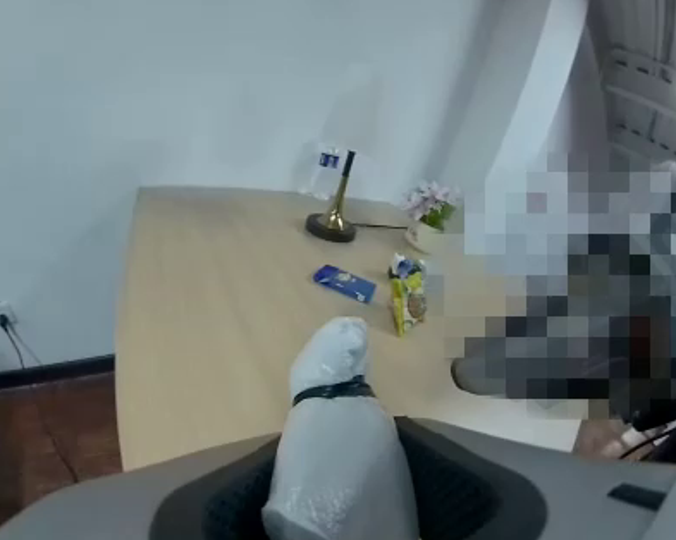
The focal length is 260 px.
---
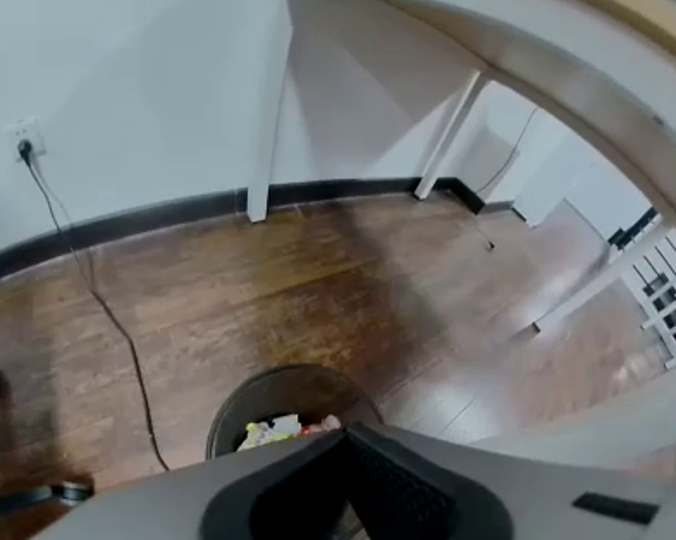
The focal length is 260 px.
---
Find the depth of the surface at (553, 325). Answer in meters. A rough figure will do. 1.09 m
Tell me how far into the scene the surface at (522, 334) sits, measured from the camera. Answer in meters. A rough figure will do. 0.96 m
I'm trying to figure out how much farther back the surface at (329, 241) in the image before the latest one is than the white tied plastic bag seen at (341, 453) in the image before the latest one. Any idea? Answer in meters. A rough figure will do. 0.52 m
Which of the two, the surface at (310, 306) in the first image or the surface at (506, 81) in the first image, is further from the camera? the surface at (506, 81) in the first image
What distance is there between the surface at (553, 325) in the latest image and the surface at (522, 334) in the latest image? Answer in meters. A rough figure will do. 0.34 m
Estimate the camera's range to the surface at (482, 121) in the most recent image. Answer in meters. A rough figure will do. 1.27 m
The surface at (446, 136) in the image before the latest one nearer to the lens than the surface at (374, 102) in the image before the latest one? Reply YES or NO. NO
